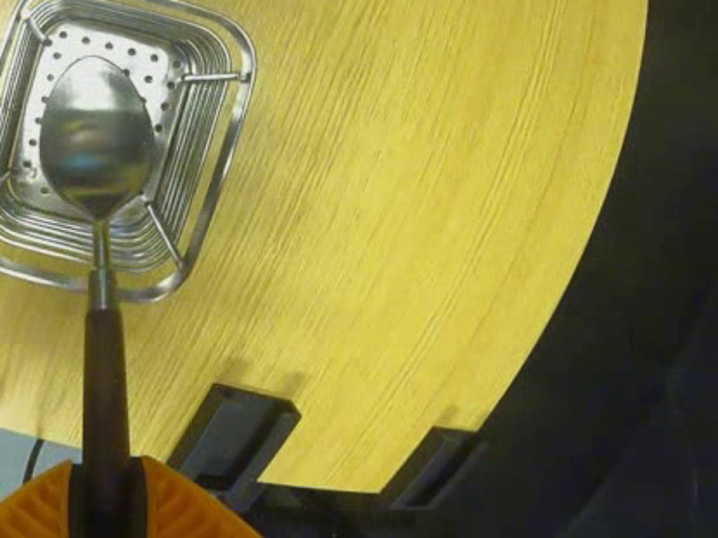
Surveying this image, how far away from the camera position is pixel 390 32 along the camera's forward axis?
28.0 cm

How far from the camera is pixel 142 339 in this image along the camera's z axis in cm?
27.6

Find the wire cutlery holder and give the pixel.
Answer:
(52,57)

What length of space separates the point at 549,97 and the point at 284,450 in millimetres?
300

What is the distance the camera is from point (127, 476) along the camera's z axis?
122mm

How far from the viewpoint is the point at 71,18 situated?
0.188 metres

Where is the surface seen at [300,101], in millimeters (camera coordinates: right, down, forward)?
(-25, -93, 270)

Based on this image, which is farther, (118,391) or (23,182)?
(23,182)

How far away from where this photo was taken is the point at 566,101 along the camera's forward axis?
34.8cm

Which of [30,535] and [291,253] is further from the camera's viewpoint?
[291,253]

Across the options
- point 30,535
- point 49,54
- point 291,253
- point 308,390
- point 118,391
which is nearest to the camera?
point 30,535

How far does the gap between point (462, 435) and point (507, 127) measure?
0.238 metres

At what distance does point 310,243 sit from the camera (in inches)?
11.69

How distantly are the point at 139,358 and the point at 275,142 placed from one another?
14.6 cm

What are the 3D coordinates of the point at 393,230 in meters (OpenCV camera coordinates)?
(0.020, -0.023, 0.317)

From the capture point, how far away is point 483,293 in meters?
0.362

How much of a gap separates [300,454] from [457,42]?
29.4 centimetres

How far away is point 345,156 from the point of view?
0.289m
